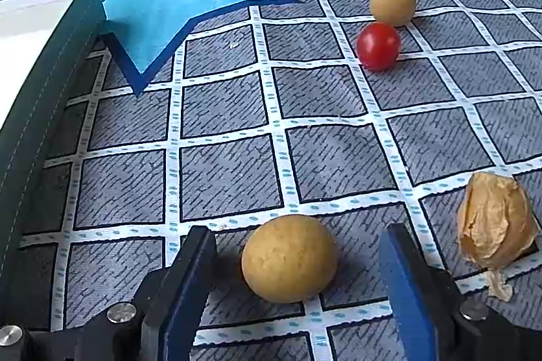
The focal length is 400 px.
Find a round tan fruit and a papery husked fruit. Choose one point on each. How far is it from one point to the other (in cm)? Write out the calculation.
Round tan fruit: at (288, 258), depth ~ 10.2 cm
Papery husked fruit: at (494, 225), depth ~ 10.7 cm
Difference in the image plane ~ 6.2 cm
Depth difference = 10.7 - 10.2 = 0.5 cm
Distance = sqrt(difference in the image plane**2 + depth difference**2) = sqrt(6.2**2 + 0.5**2) = 6.2 cm
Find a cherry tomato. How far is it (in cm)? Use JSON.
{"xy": [378, 45], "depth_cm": 17.6}
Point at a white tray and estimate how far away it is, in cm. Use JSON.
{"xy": [2, 160], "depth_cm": 11.6}
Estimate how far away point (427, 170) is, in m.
0.145
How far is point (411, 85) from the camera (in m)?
0.177
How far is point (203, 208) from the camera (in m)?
0.136
